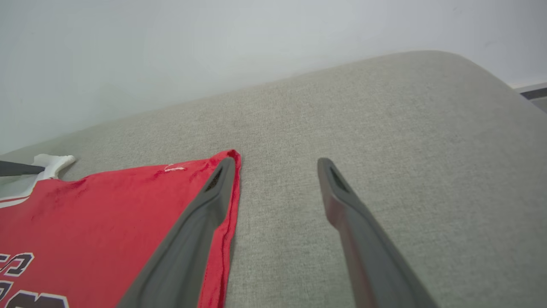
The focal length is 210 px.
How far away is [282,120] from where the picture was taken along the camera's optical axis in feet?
0.859

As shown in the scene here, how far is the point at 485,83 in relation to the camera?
0.251m

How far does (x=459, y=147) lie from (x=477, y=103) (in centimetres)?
8.1

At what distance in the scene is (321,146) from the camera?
0.723 feet

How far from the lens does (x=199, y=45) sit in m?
0.444

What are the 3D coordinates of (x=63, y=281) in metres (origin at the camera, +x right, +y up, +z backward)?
(-0.191, -0.119, -0.179)

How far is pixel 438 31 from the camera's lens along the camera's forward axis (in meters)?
0.444

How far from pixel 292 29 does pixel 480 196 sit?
1.363ft

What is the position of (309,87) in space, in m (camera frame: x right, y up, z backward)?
(0.053, 0.095, -0.308)

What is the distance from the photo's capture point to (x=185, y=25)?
41.3 centimetres

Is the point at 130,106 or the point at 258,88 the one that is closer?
the point at 258,88

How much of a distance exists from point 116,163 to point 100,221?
3.66 inches

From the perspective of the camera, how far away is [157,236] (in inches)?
7.43

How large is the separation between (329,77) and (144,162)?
0.284 meters

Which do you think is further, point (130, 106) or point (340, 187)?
point (130, 106)

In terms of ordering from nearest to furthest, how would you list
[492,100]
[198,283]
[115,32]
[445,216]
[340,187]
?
1. [198,283]
2. [340,187]
3. [445,216]
4. [492,100]
5. [115,32]

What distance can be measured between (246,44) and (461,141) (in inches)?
16.13

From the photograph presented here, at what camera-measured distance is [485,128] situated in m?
0.199

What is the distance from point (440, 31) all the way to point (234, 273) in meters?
0.608

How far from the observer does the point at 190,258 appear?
62 mm

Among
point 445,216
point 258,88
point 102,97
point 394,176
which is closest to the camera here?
point 445,216

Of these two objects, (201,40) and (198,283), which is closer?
(198,283)

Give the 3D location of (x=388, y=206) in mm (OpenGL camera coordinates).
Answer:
(94, -45, -168)
